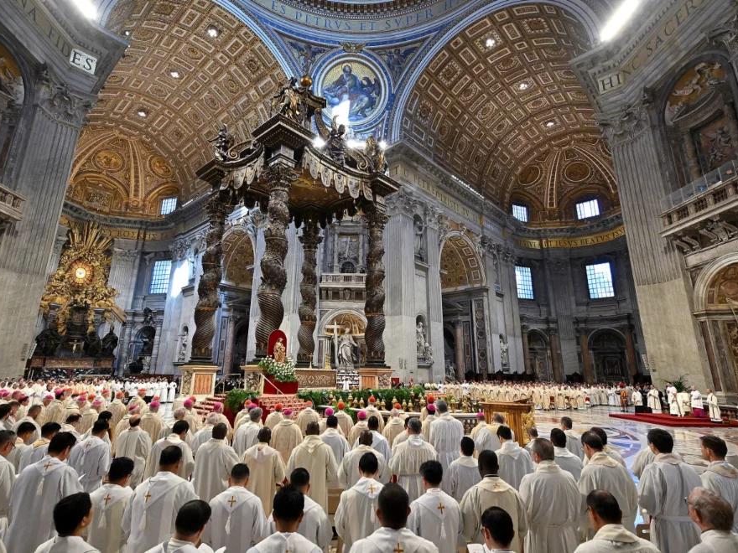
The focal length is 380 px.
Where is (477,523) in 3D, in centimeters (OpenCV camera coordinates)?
(68, 156, 245)

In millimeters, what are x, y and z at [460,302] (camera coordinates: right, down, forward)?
(5343, 1499, 22628)

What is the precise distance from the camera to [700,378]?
9927mm

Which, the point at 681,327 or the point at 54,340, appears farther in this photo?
the point at 54,340

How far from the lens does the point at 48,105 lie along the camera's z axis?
425 inches

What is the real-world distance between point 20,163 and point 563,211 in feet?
93.5

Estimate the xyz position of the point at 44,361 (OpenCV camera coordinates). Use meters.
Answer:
(-15.76, 4.13, 18.16)

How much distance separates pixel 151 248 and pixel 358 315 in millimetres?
16021

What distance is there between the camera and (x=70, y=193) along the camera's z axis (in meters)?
23.0

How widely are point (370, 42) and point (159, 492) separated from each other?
844 inches

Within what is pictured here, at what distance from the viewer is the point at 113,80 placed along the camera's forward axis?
1801cm

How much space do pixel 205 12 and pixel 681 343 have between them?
2113cm

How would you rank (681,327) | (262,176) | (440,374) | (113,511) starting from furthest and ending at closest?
(440,374)
(681,327)
(262,176)
(113,511)

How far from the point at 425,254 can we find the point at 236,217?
10.4 meters

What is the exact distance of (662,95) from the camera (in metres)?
11.6

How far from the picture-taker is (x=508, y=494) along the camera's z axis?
240 cm

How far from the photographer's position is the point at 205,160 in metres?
22.1

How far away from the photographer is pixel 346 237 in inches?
750

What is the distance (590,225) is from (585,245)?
1286 mm

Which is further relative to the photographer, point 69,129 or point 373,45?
point 373,45

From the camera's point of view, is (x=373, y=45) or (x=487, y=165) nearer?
(x=373, y=45)

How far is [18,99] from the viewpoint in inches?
404

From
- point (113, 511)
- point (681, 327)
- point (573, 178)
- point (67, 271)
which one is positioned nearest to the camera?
point (113, 511)
